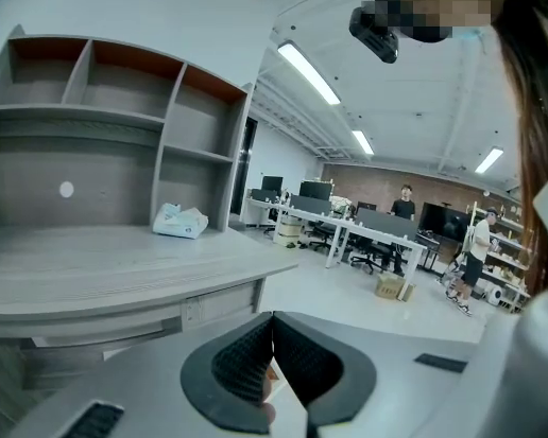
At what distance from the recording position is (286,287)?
1636mm

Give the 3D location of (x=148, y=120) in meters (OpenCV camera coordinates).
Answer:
(-0.349, -0.289, 0.344)

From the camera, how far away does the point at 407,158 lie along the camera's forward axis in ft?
12.224

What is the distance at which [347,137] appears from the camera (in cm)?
385.9

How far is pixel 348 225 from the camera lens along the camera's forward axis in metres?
2.189

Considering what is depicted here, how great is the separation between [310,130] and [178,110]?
168.14 inches

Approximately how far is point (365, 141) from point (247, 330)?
4163 mm

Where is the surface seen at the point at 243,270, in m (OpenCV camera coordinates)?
(-0.065, 0.113, 0.330)

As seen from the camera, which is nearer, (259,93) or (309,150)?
(259,93)

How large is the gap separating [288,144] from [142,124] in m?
4.583

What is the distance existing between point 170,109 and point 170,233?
1.231 ft

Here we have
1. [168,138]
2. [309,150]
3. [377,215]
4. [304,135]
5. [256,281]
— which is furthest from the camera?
[309,150]

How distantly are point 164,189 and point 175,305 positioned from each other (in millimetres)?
450

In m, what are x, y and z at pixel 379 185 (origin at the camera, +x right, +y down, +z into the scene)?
(3.223, -1.084, 4.412)

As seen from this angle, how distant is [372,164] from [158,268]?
566.8 cm

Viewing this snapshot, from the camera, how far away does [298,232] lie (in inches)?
134.31

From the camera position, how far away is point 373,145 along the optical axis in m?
3.872

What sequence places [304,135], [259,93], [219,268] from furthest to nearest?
[304,135]
[259,93]
[219,268]

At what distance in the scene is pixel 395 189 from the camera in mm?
4116

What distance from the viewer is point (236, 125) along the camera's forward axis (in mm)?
580

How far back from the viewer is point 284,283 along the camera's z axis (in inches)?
67.80

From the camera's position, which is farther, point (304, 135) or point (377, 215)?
point (304, 135)

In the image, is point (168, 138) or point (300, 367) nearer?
point (300, 367)
